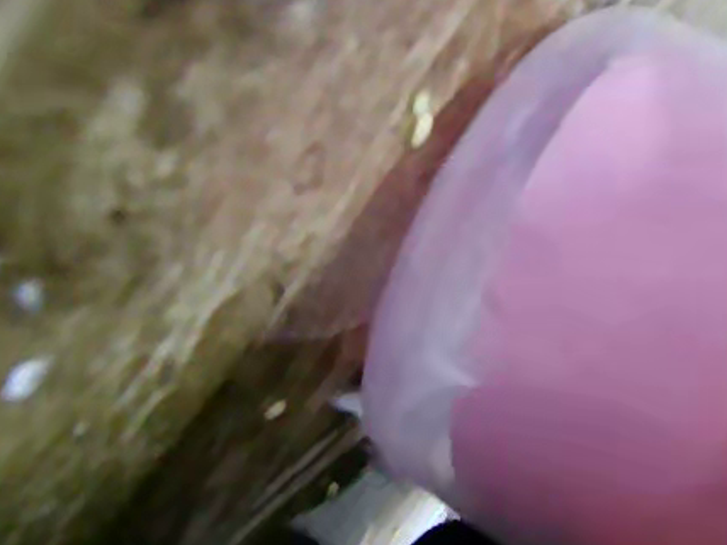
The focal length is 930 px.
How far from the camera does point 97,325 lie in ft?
0.223

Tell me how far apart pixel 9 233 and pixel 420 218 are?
47mm

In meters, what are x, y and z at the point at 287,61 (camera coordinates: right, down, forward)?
(-0.005, -0.015, 0.065)

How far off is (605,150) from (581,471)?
0.100 feet

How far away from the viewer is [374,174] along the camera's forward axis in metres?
0.087

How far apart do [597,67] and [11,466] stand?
0.206 ft

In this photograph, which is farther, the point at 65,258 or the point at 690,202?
the point at 690,202

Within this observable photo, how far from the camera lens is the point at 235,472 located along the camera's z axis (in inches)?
4.06

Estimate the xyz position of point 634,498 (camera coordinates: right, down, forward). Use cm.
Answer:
(2.5, 2.1, 8.5)

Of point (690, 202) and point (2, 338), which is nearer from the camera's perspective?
point (2, 338)

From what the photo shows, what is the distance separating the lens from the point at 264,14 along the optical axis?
2.37 inches

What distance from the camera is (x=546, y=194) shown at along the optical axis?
86 mm

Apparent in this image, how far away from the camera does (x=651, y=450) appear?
0.272 feet

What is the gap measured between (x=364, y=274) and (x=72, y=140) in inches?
1.86

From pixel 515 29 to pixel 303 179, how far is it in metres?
0.029

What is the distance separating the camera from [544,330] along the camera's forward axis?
0.281 feet

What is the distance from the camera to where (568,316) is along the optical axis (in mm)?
85

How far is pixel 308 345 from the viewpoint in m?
0.099

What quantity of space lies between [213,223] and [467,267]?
2.8 cm

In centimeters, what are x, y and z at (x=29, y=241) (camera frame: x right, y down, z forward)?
(-1.9, -0.2, 5.7)
